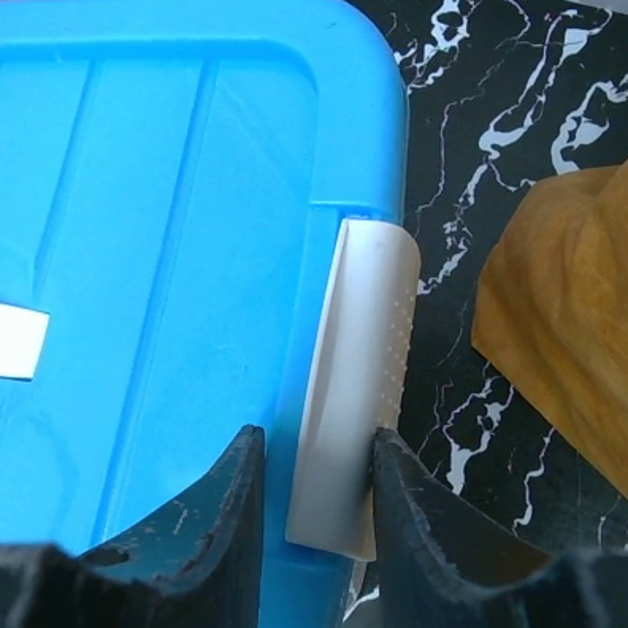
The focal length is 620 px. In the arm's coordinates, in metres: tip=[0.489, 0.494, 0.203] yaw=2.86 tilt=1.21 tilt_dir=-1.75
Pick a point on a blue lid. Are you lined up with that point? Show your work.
Blue lid: at (138, 168)
Going straight down, the gripper lands at: (322, 447)
Offset right in the image: about -0.054 m
Offset up in the image: about 0.084 m
Image right, in the arm's axes = (cos(yaw), sin(yaw)) = (cos(2.86), sin(2.86)) = (-0.961, 0.278)
Image up, in the arm's axes = (-sin(yaw), cos(yaw)) = (-0.278, -0.961)
Move = offset right * image right + offset up * image up = -0.054 * (-0.961, 0.278) + 0.084 * (-0.278, -0.961) = (0.029, -0.096) m
Target = tip + move = (0.489, 0.494) + (0.029, -0.096) = (0.518, 0.398) m
Length of the move = sqrt(0.029^2 + (-0.096)^2) = 0.100 m
Lined up (within 0.02 m)? 0.100 >= 0.02, so no
